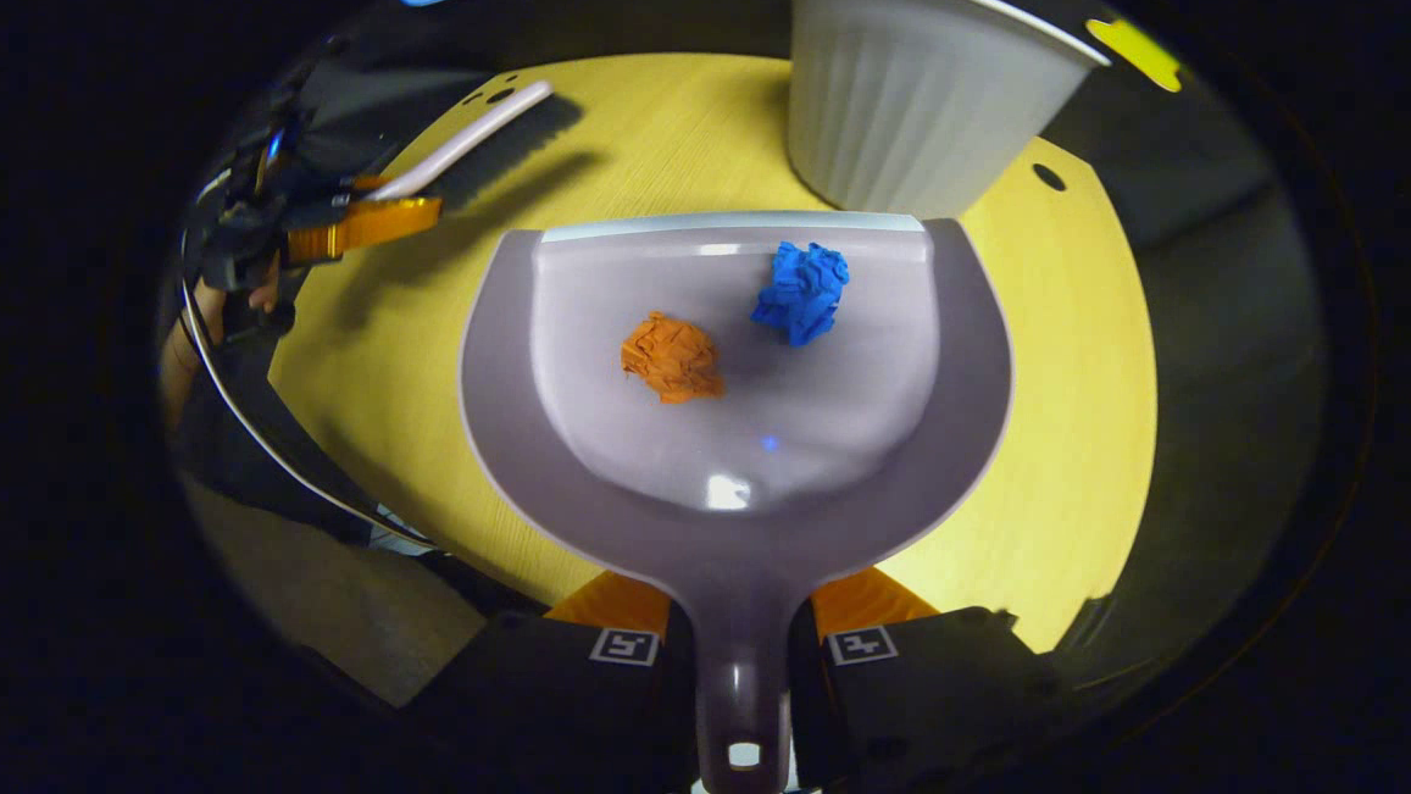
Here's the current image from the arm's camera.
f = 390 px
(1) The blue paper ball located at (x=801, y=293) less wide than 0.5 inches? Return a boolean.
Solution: false
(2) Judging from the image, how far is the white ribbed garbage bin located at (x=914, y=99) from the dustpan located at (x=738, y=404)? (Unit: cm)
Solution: approx 19.0 centimeters
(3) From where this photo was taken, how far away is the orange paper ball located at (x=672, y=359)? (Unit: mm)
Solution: Close to 150 millimeters.
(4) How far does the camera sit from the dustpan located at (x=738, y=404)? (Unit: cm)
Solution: About 14.9 centimeters.
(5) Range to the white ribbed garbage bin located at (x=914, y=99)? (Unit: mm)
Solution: 134 millimeters, roughly.
